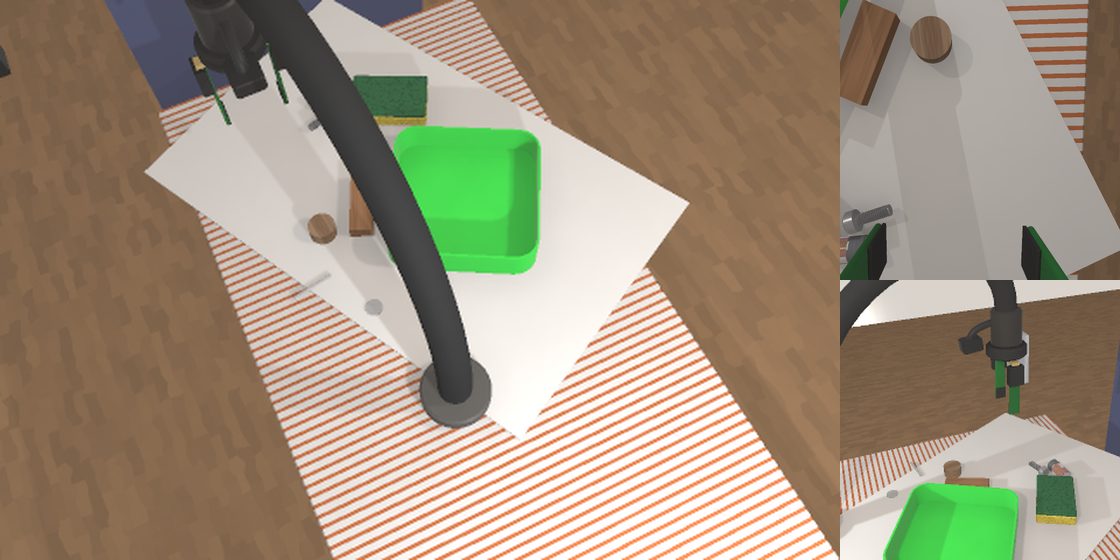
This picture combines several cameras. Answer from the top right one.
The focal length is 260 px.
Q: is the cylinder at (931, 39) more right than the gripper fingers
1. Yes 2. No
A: 2
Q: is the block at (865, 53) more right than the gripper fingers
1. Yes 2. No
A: 2
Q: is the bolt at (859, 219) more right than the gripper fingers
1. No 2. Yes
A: 1
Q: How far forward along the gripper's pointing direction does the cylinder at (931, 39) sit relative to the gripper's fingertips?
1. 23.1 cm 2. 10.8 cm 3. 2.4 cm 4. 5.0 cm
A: 2
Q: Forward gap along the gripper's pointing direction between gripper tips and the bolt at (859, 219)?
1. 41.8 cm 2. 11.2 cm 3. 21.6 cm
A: 2
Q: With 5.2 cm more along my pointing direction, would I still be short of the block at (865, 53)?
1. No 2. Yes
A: 2
